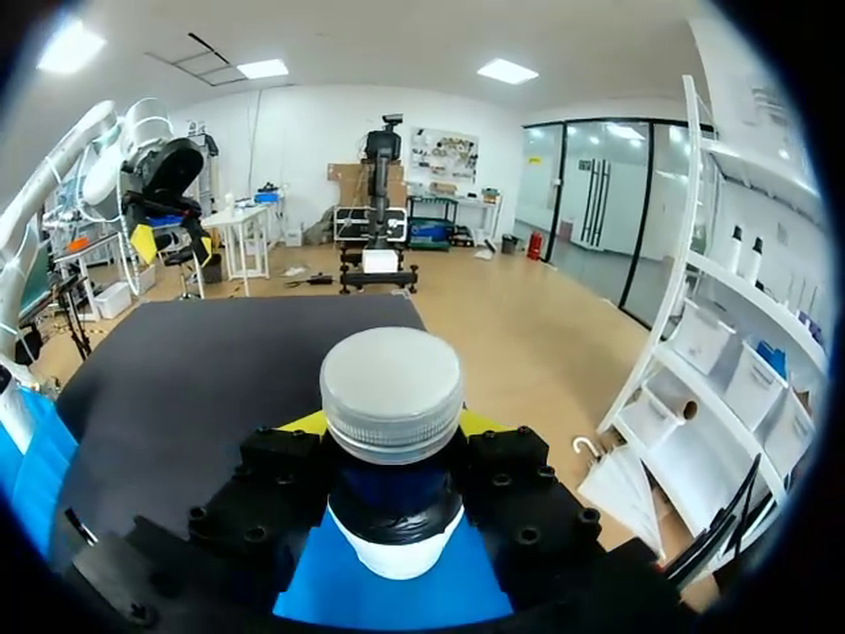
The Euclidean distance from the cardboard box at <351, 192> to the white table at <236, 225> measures 212.0 cm.
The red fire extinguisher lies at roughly 395.7 cm from the camera.
